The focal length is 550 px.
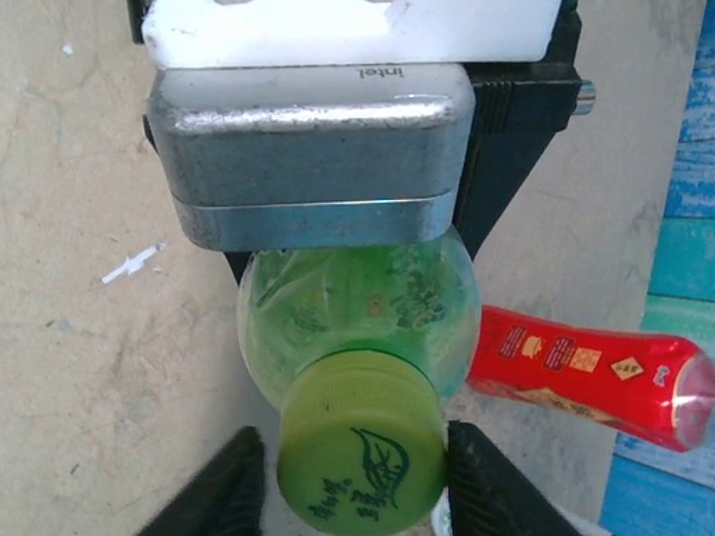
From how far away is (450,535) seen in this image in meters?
0.424

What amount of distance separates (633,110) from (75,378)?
22.83 inches

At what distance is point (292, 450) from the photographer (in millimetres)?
89

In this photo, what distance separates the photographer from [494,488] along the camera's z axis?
6.9cm

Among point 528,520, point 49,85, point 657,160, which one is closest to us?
point 528,520

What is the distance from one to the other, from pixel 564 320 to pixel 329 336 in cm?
46.8

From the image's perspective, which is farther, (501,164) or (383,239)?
(501,164)

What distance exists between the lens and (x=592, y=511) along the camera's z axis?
0.591 metres

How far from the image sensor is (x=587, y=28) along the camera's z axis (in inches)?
20.47

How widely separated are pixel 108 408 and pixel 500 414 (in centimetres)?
33.0

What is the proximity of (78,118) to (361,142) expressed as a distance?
252 millimetres

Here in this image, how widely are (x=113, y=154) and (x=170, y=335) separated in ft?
0.334

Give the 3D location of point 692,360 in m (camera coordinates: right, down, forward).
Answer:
(0.188, 0.052, 0.307)

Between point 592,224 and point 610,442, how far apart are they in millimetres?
247

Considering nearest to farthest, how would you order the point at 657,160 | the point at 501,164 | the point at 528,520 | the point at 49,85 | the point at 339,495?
1. the point at 528,520
2. the point at 339,495
3. the point at 501,164
4. the point at 49,85
5. the point at 657,160

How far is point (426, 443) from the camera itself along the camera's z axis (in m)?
0.089

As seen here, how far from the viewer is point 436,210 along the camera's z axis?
0.077 m

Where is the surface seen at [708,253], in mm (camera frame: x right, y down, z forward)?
(390, -16, 606)

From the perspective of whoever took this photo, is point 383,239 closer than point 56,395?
Yes

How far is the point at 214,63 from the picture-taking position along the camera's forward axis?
66 millimetres

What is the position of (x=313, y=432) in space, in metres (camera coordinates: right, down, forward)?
(-0.007, 0.027, 0.088)

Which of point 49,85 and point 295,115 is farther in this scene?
point 49,85

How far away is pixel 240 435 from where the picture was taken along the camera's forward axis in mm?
88
